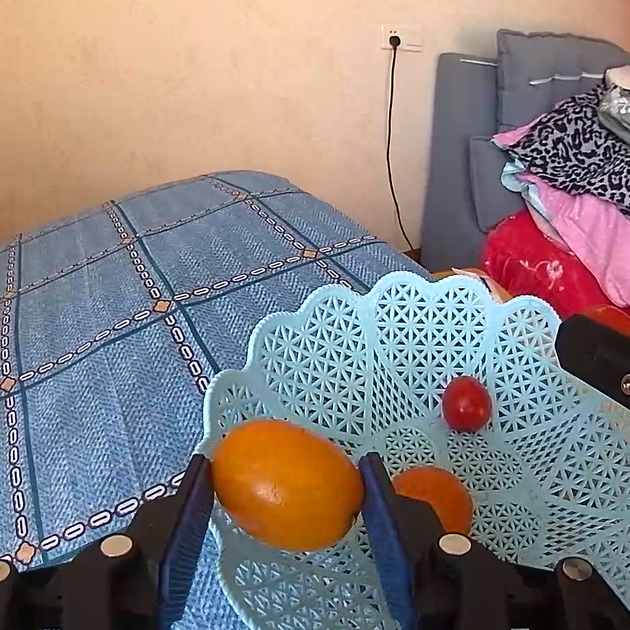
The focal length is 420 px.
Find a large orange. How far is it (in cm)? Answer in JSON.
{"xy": [283, 481], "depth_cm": 10.3}
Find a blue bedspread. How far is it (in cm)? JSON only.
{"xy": [84, 330], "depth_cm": 28.6}
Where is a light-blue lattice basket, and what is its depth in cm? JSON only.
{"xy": [427, 330], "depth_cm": 22.6}
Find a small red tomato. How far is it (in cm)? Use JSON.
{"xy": [467, 403], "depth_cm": 19.7}
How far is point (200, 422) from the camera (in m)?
0.225
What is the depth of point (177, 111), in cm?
93.8
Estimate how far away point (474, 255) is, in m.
1.358
